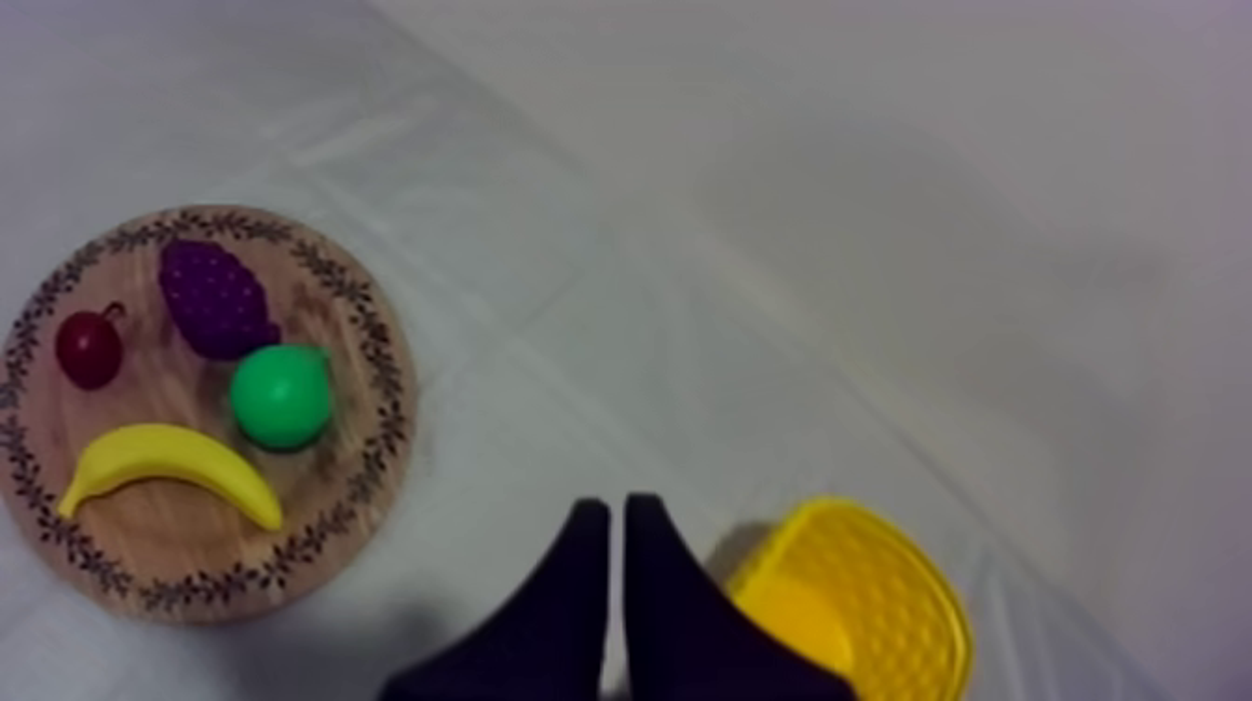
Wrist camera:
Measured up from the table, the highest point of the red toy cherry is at 4.0 centimeters.
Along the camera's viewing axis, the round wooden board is 35.0 centimeters out.
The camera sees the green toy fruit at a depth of 38.5 centimeters.
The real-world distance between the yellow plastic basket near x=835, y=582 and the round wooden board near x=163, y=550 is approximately 45.5 centimeters.
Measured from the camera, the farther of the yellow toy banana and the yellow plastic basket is the yellow plastic basket.
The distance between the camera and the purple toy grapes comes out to 39.8 centimeters.
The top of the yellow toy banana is 3.5 centimeters above the table.
